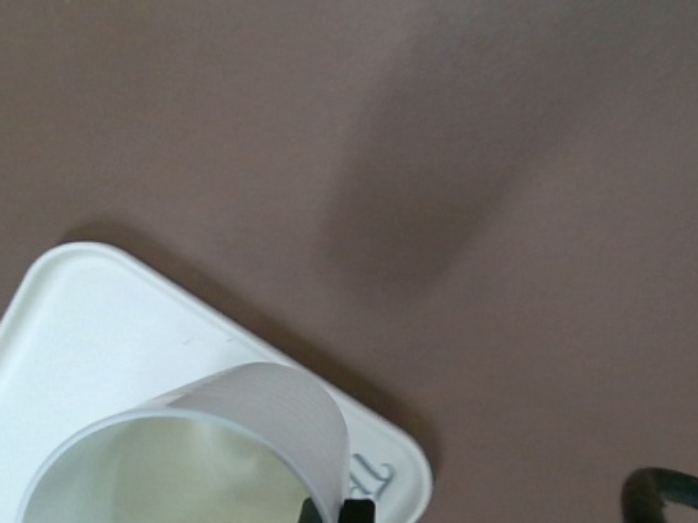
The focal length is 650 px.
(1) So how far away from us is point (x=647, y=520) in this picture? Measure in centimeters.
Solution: 10.9cm.
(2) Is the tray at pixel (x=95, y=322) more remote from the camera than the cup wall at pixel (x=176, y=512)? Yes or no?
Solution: Yes.
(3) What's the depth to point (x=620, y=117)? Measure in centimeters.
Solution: 27.7cm.
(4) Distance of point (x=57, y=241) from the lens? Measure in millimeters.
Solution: 310mm.
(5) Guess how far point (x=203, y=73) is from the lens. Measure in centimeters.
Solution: 28.8cm.
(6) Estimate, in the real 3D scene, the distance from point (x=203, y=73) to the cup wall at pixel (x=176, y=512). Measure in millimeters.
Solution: 183mm.
